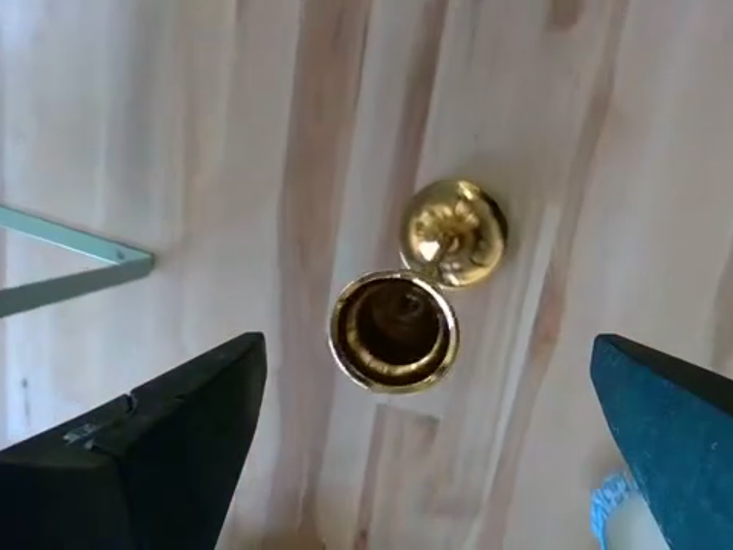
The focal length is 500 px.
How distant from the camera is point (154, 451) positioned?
6.6cm

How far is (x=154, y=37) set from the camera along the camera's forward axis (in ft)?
1.083

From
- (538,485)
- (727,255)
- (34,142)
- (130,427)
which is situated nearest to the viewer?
(130,427)

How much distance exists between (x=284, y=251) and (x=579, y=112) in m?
0.201

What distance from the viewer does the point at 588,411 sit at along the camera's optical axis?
0.306m

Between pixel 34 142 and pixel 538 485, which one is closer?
pixel 538 485

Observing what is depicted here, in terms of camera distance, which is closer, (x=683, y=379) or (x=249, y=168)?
(x=683, y=379)

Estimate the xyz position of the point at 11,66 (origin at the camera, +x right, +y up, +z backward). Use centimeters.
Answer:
(-25.3, 14.9, -36.0)

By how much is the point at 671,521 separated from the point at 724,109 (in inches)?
10.34

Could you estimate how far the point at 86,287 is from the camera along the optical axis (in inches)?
11.84

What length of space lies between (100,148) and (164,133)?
5.3 cm

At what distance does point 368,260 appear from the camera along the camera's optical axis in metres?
0.323

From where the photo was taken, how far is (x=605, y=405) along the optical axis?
100 millimetres

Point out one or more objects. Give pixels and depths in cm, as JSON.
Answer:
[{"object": "tall gold holder", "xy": [393, 330], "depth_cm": 13.2}]

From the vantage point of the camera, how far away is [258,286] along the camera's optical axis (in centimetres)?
34.6

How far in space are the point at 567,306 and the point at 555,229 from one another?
48 mm

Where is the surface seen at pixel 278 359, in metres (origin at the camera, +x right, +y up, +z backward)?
(-0.062, -0.060, -0.354)

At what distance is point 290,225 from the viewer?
332mm
